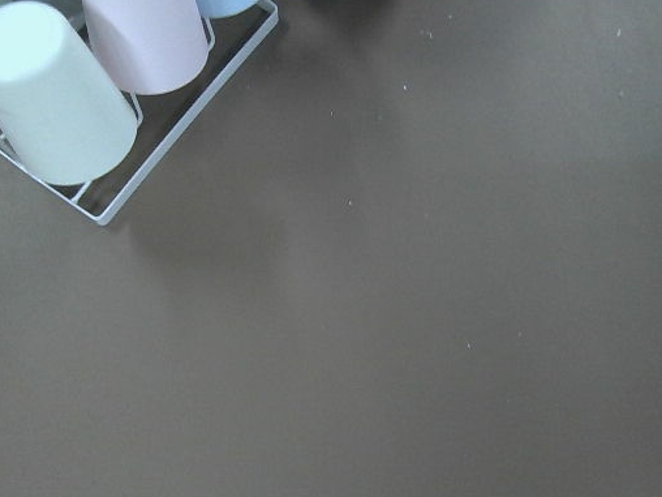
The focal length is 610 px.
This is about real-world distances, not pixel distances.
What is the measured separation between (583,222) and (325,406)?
24.3cm

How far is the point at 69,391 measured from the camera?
420 mm

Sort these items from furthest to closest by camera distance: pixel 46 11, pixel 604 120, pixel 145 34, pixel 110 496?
1. pixel 604 120
2. pixel 110 496
3. pixel 145 34
4. pixel 46 11

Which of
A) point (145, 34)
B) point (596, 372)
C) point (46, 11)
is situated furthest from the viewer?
point (596, 372)

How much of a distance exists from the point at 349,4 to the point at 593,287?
11.96 inches

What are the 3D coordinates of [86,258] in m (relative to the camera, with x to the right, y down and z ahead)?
(-0.180, 0.008, 0.447)

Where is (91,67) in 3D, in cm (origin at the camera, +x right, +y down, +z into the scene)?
(-13.6, -10.3, 34.5)

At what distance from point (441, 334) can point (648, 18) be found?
1.100 feet

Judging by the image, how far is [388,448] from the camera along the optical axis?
417 mm

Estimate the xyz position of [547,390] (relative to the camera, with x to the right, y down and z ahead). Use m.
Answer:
(0.155, 0.102, 0.432)

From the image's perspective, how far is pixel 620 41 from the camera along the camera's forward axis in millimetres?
518

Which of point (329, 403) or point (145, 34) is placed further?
point (329, 403)

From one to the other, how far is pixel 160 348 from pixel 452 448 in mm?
217

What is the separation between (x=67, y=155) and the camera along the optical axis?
14.05 inches

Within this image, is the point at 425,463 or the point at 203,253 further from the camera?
the point at 203,253

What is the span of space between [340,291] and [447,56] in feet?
0.72

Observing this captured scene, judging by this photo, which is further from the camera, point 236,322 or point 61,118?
point 236,322

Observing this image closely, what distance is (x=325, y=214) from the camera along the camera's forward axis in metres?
0.46

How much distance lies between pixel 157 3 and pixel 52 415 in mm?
279

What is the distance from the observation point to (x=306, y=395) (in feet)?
1.39

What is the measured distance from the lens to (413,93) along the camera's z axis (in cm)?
49.6

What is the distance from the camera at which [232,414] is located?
42.0cm

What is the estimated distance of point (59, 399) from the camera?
41.8 centimetres
